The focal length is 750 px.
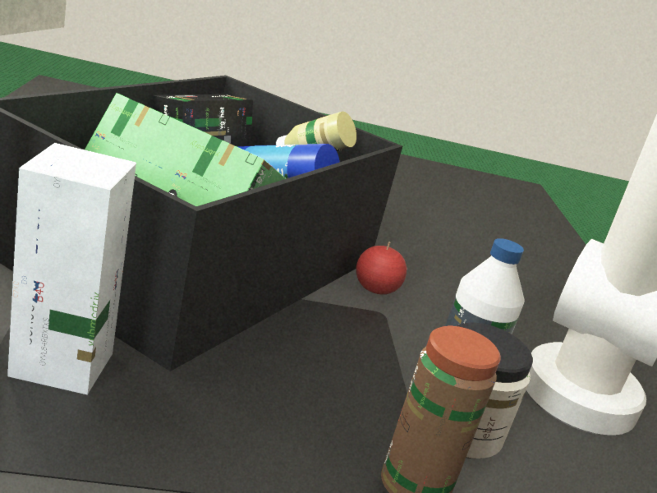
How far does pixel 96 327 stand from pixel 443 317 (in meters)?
0.462

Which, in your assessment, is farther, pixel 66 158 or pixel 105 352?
pixel 105 352

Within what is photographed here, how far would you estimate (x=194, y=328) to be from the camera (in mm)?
720

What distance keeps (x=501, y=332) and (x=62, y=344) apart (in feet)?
1.318

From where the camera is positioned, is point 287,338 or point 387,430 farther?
point 287,338

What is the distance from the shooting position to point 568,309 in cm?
77.2

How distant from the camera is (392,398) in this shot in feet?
2.491

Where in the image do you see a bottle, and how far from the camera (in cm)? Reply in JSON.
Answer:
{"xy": [323, 132], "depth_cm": 93.9}

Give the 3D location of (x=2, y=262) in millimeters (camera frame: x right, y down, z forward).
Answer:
(-356, 17, 817)

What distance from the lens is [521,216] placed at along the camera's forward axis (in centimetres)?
136.0

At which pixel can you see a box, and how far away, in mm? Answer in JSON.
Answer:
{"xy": [68, 265], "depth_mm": 606}

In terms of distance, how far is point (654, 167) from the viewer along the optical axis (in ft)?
2.256

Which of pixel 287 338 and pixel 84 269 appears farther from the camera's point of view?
pixel 287 338

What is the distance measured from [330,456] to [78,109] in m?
0.503

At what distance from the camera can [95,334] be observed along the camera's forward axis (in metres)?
0.637

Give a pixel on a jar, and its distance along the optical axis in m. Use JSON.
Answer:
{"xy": [441, 412], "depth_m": 0.577}

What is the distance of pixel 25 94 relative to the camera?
1.346 meters

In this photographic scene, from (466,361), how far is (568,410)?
276mm

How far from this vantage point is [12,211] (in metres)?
0.784

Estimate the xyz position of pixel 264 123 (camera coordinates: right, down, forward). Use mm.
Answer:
(-91, -175, 1069)
